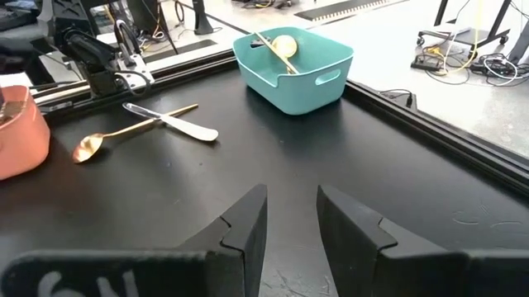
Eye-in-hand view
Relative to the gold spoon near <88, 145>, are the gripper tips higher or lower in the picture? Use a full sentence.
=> The gripper tips are lower in the picture.
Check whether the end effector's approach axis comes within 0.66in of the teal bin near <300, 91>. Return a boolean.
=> False
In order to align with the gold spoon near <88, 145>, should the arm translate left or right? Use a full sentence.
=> To grasp the gold spoon near <88, 145>, the jaws have to slide left.
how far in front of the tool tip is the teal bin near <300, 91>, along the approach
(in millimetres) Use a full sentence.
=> The forward distance from the fingertips along the gripper's axis to the teal bin near <300, 91> is 306mm.
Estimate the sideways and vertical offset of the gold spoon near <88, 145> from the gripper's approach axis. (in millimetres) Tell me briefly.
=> The gripper should go 278mm to the left and 77mm down.
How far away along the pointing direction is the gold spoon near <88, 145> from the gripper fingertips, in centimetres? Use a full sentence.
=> The approach-axis offset between the TCP and the gold spoon near <88, 145> is 27.4cm.
